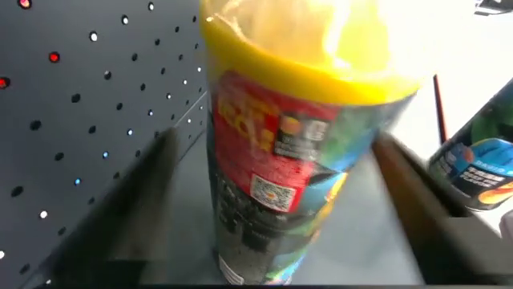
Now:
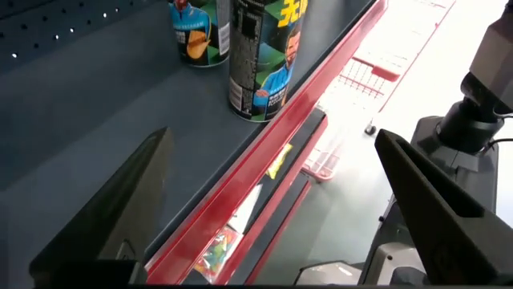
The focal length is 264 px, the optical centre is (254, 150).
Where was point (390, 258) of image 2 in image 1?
out of view
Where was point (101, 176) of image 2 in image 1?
out of view
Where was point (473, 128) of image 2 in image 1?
out of view
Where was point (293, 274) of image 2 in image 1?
out of view
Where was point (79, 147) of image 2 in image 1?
out of view
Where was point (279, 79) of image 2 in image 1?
out of view
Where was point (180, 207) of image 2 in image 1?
out of view
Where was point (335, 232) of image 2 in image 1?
out of view
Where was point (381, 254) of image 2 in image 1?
out of view
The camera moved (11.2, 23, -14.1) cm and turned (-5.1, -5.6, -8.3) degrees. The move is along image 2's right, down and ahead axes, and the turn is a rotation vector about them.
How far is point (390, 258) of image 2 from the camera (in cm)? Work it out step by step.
Same point in image 1: out of view, so can't triangulate
Depth by eye ~ 39.6 cm
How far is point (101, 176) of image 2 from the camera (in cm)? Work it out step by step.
Same point in image 1: out of view, so can't triangulate
Depth by eye ~ 24.1 cm
